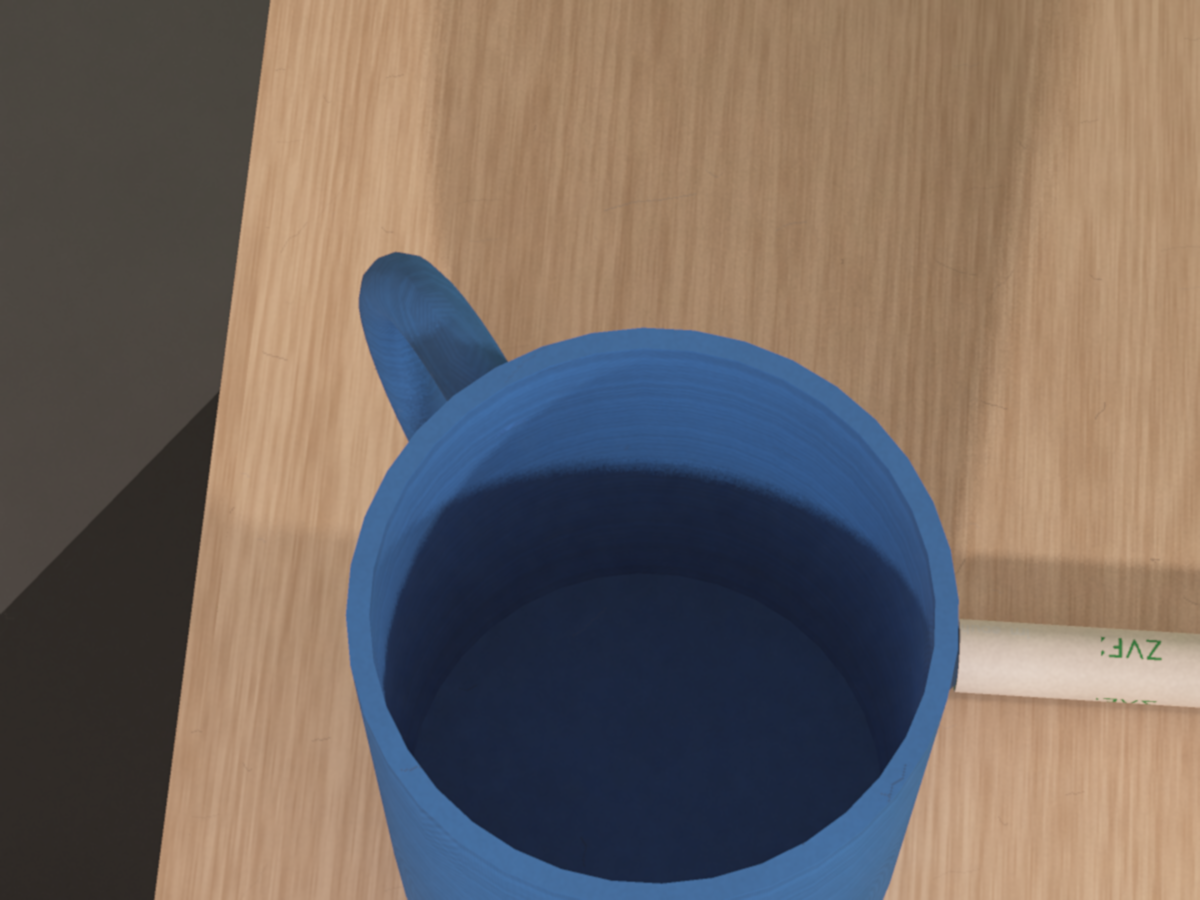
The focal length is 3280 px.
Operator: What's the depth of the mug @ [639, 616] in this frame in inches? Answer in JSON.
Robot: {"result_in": 20.1}
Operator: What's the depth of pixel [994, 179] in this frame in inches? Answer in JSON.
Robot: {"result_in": 21.4}
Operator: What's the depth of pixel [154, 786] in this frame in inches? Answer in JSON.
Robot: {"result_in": 30.3}
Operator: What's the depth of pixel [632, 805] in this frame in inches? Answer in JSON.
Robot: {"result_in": 19.7}
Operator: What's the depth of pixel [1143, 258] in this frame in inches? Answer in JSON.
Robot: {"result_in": 21.2}
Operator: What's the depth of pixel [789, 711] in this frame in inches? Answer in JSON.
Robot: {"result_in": 19.9}
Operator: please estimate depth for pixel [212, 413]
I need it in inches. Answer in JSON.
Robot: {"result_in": 31.7}
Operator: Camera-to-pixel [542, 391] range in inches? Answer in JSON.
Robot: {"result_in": 17.3}
